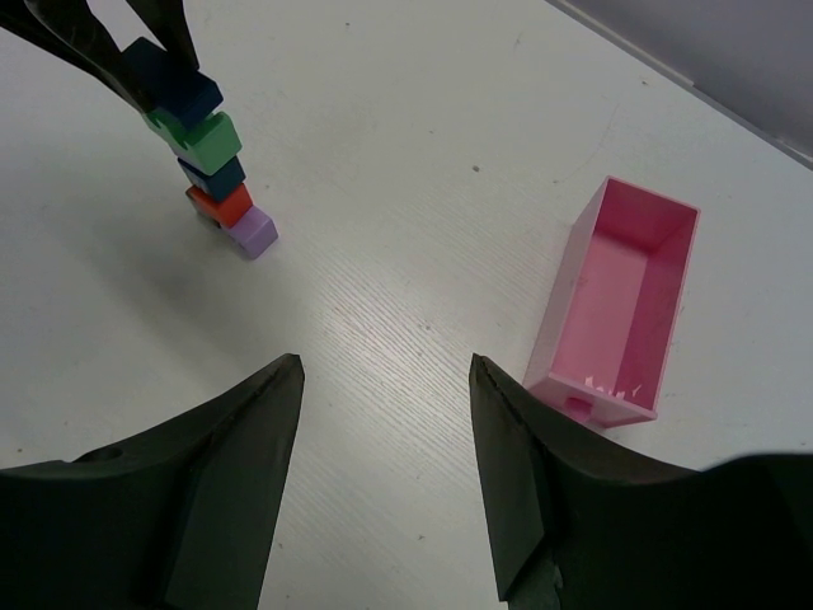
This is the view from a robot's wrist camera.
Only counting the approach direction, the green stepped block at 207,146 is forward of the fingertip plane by 185 mm.
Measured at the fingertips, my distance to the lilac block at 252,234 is 279 mm.
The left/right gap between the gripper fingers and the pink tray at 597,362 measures 159 mm to the right.
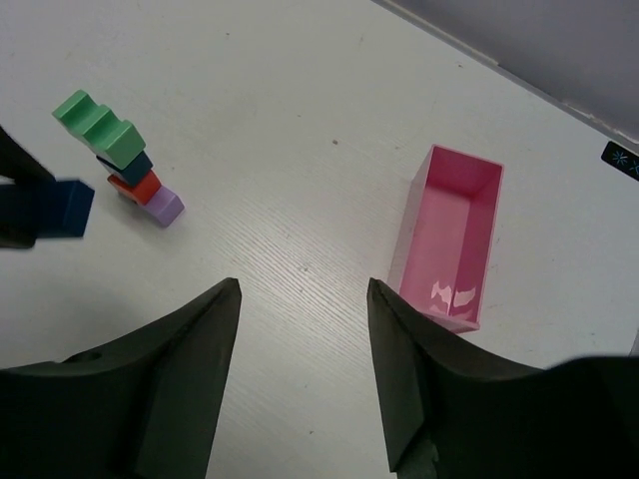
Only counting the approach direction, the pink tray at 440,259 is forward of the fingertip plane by 173 mm.
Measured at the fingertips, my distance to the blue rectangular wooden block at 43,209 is 150 mm.
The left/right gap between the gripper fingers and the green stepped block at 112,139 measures 153 mm to the left.
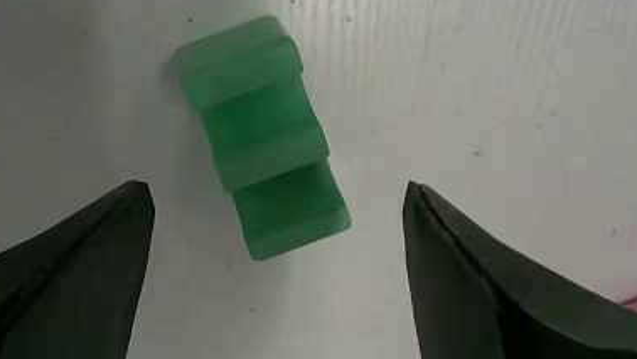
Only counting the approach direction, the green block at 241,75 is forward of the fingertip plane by 33 mm.
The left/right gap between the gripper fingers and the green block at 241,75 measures 10 mm to the left.
